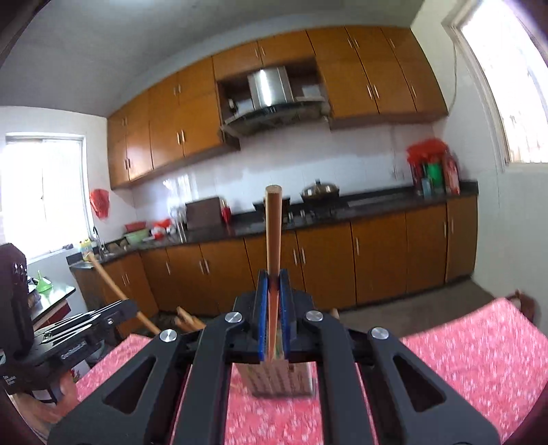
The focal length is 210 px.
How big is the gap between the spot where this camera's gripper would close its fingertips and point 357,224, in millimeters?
1318

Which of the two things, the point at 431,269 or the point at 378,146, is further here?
the point at 378,146

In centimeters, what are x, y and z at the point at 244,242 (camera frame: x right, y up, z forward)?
(-20.8, -14.3, 149.4)

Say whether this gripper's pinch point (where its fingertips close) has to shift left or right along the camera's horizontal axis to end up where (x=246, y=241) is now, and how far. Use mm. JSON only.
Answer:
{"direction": "left", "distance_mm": 194}

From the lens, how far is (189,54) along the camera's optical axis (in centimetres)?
162.7

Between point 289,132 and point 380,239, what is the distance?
4.051 feet

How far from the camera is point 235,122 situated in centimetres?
148.6

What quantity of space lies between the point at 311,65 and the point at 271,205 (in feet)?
6.587

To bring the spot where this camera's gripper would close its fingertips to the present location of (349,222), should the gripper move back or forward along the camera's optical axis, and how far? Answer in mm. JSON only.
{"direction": "forward", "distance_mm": 1206}

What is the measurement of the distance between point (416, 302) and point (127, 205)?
323.1 cm

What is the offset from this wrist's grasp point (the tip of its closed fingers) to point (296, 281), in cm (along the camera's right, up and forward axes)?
(16.0, -38.8, 134.7)

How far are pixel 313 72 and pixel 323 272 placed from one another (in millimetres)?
1784

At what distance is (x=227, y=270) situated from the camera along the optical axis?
156.0cm

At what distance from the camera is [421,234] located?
1238 mm

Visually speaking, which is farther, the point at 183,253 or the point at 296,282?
the point at 183,253

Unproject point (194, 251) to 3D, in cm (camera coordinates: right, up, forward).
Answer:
(-63.3, -22.8, 159.2)

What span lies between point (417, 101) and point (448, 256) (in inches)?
50.17

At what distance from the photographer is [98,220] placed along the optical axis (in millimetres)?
1736

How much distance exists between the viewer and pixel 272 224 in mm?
99

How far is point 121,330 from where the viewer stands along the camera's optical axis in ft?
4.255

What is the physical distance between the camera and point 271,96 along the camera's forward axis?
4.953ft

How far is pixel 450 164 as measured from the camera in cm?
120.6

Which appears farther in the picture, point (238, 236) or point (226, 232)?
point (226, 232)

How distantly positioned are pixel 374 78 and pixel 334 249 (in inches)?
55.58

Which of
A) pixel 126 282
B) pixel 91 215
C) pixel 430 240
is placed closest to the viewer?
pixel 430 240

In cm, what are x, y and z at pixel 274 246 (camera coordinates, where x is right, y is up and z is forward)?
(0.0, -1.2, 10.5)

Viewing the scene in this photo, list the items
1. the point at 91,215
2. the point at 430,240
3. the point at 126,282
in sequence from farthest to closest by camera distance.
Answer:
the point at 91,215, the point at 126,282, the point at 430,240
